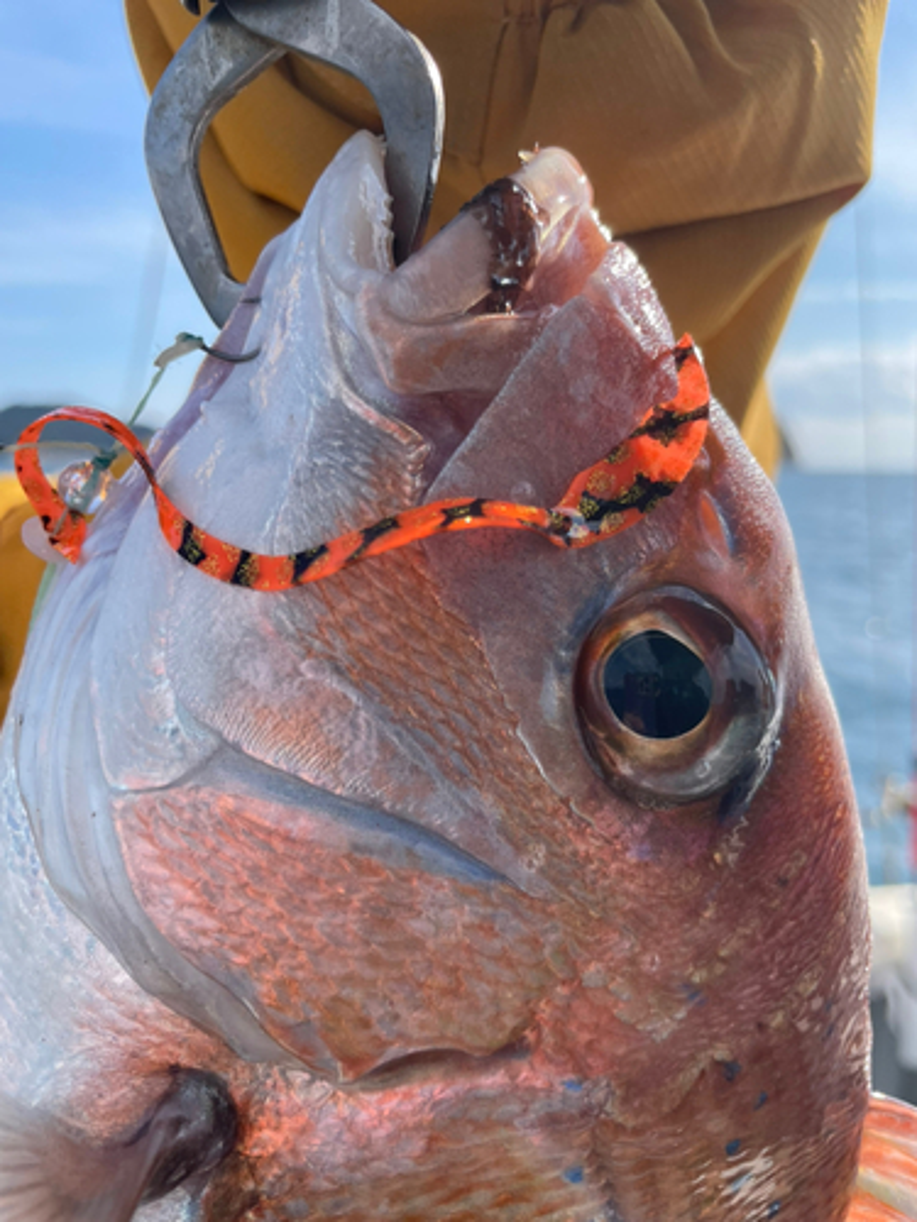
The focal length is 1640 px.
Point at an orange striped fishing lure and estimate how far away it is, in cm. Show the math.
Pixel: (563, 521)
Opposite edges: (50, 531), (690, 468)
Apparent size = √((690 − 50)² + (531 − 468)²) = 643 px
Physical size ≈ 9.5 cm
Depth = focal length × physical size / apparent size = 1640 × 9.5 / 643 = 24.2 cm
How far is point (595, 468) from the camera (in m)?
0.24
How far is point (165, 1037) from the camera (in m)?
0.27
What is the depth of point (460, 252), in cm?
23.7
